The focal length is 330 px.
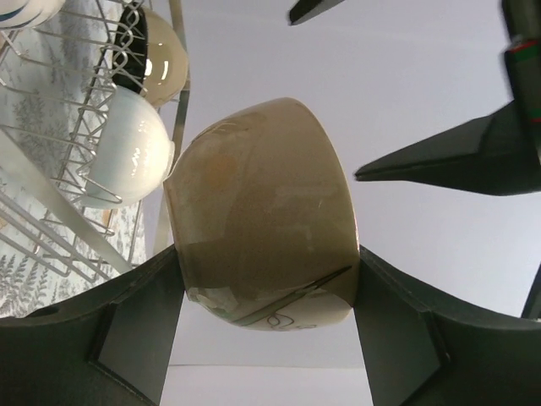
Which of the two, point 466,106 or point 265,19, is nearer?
point 265,19

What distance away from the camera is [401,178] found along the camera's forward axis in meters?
0.174

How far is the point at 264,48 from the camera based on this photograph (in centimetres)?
61.4

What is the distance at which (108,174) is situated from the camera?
27.2 centimetres

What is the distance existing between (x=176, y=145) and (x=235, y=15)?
12.54 inches

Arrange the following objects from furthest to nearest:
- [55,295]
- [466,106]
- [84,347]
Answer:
1. [466,106]
2. [55,295]
3. [84,347]

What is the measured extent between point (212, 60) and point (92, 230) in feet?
1.702

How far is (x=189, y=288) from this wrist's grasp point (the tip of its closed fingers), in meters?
0.038

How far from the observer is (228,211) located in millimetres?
122

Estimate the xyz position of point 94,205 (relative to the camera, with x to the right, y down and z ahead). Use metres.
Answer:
(-0.159, -0.001, 0.297)

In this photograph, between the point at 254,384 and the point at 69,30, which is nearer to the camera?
the point at 69,30

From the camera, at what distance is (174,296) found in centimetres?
12.5

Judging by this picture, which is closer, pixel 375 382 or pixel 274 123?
pixel 375 382

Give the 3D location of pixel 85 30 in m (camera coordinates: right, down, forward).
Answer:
(-0.219, -0.208, 0.389)

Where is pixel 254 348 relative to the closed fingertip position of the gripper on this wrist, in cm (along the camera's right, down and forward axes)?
(-4.0, 35.2, 71.7)

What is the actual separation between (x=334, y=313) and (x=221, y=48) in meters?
0.593

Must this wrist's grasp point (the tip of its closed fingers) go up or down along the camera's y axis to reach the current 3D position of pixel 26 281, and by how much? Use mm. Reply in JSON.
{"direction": "down", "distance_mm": 49}

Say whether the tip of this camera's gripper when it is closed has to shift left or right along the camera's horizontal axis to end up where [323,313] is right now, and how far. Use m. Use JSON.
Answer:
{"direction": "right", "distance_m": 0.022}

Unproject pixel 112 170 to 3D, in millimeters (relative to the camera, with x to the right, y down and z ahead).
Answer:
(-131, -30, 272)

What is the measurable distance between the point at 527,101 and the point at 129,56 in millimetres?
322

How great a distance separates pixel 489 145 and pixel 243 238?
0.117 m

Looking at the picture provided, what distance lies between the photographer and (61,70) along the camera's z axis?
340 mm

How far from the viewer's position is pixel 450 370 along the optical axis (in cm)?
6.3

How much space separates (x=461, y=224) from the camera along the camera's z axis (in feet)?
2.506

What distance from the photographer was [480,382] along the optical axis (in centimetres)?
5.8

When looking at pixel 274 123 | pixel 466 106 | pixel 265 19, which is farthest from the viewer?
pixel 466 106

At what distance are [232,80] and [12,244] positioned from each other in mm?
467
